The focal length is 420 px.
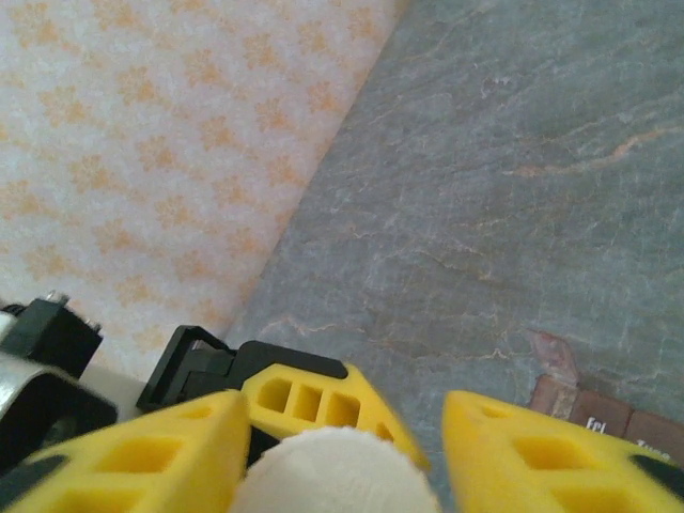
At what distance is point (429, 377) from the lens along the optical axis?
366mm

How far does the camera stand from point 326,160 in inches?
26.49

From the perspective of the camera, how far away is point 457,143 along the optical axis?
0.45 meters

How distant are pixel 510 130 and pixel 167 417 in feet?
1.34

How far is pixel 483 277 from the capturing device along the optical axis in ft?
1.19

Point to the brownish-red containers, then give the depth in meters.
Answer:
(608, 412), 0.237 meters

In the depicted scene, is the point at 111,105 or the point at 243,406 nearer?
the point at 243,406

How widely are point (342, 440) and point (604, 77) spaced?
38.9 cm

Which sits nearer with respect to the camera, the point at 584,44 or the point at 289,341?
the point at 584,44

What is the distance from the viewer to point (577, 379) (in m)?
0.25

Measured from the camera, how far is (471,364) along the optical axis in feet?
1.12

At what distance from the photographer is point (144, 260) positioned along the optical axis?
66.1 centimetres

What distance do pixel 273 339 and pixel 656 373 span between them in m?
0.45

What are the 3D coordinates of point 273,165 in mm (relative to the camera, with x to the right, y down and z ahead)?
(-125, -149, 710)

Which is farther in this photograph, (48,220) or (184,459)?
(48,220)

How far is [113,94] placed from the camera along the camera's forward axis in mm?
573

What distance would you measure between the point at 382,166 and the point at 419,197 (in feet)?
0.33

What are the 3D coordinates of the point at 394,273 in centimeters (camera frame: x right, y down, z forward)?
(5.2, 2.2, 45.1)
